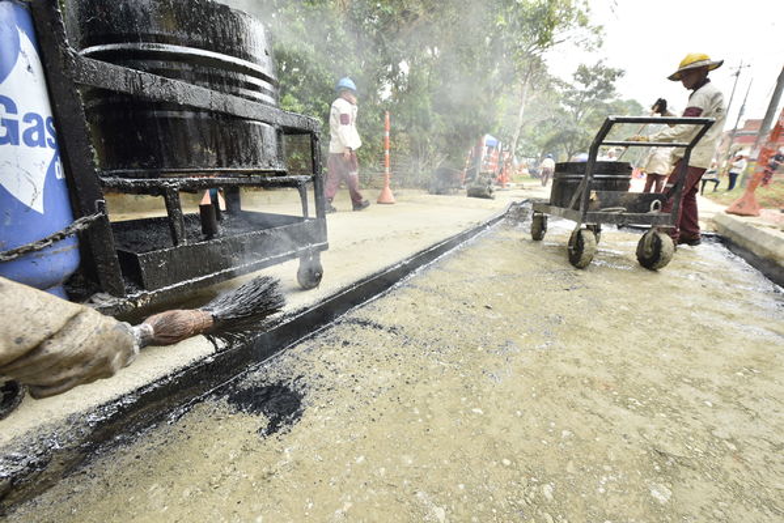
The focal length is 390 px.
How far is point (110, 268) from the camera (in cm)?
136.0
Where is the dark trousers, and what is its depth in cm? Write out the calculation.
Position in the image: (686, 203)
Edge pixels: (682, 161), (685, 238)
Size in the image = √((685 − 682)² + (238 − 161)²) = 77 px
Actual size ≈ 71.0 cm
Distance = focal length × actual size ÷ size in the image = 390 × 71.0 ÷ 77 = 359.6 cm
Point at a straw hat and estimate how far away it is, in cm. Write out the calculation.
Position in the image: (695, 63)
Edge pixels: (668, 76), (723, 60)
Size in the image = √((723 − 668)² + (76 − 60)²) = 57 px
Actual size ≈ 46.0 cm
Distance = focal length × actual size ÷ size in the image = 390 × 46.0 ÷ 57 = 314.7 cm
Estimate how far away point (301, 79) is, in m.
5.002
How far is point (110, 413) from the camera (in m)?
1.317
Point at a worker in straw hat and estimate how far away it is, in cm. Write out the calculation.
Position in the image: (685, 134)
Edge pixels: (682, 242), (699, 52)
Size in the image = √((699 − 682)² + (242 − 52)²) = 191 px
Actual size ≈ 157.8 cm
Distance = focal length × actual size ÷ size in the image = 390 × 157.8 ÷ 191 = 322.2 cm
